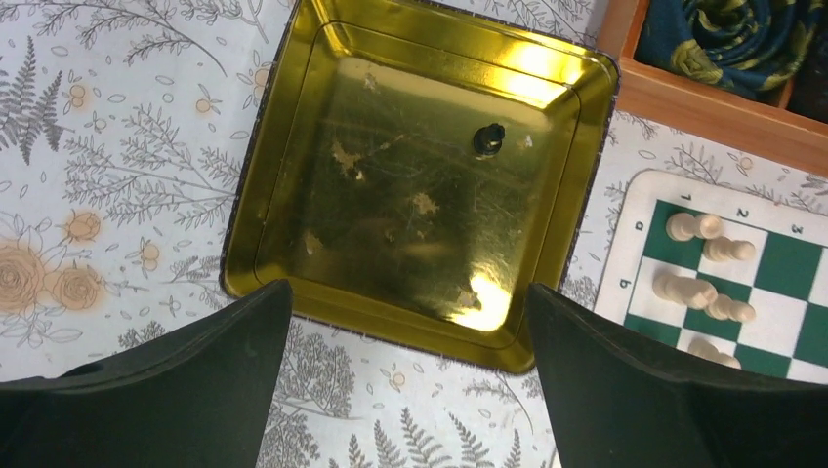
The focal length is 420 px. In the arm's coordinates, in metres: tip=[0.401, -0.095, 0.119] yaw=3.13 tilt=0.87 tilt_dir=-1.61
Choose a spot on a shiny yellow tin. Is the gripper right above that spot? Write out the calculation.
Shiny yellow tin: at (409, 226)
Where the gripper would land: (407, 267)
Error right in the picture ~ 0.002 m
Error up in the picture ~ 0.026 m
Picture right, in the arm's axes = (cos(yaw), sin(yaw)) = (cos(3.13), sin(3.13)) = (-1.000, 0.012)
Picture up, in the arm's axes = (-sin(yaw), cos(yaw)) = (-0.012, -1.000)
Move = error right * picture right + error up * picture up = 0.002 * (-1.000, 0.012) + 0.026 * (-0.012, -1.000) = (-0.002, -0.026) m
Target = tip + move = (0.401, -0.095) + (-0.002, -0.026) = (0.399, -0.121) m
Length of the move = sqrt((-0.002)**2 + (-0.026)**2) = 0.026 m
Lined up (within 0.02 m)? 0.026 >= 0.02, so no
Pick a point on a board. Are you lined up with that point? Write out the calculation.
Board: at (777, 343)
Where the gripper would land: (407, 267)
Error right in the picture ~ 0.237 m
Error up in the picture ~ -0.048 m
Picture right, in the arm's axes = (cos(yaw), sin(yaw)) = (cos(3.13), sin(3.13)) = (-1.000, 0.012)
Picture up, in the arm's axes = (-sin(yaw), cos(yaw)) = (-0.012, -1.000)
Move = error right * picture right + error up * picture up = 0.237 * (-1.000, 0.012) + (-0.048) * (-0.012, -1.000) = (-0.236, 0.051) m
Target = tip + move = (0.401, -0.095) + (-0.236, 0.051) = (0.165, -0.044) m
Length of the move = sqrt((-0.236)**2 + 0.051**2) = 0.241 m
Lined up (within 0.02 m)? 0.241 >= 0.02, so no
